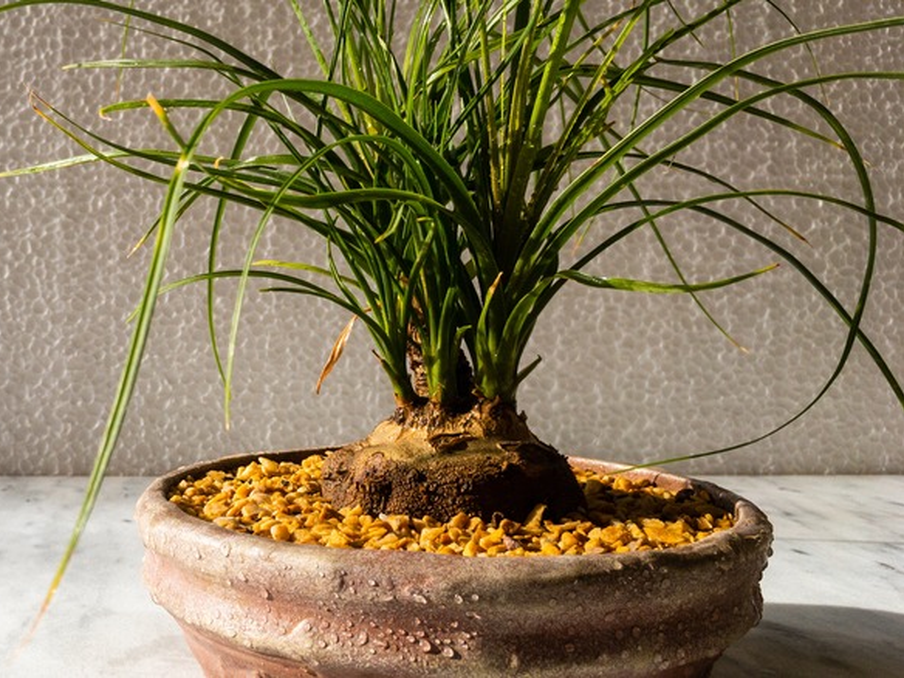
(1) Held next to each other, which is bigger, the dried leaf tip at x=335, y=353 or the brown trunk at x=451, y=466?
Solution: The brown trunk
(2) How long does the clay pot rim at x=578, y=564 measure from end to end?
Solution: ~19.7 cm
(3) Which is the more distant of the brown trunk at x=451, y=466 and the clay pot rim at x=578, y=564?
Solution: The brown trunk
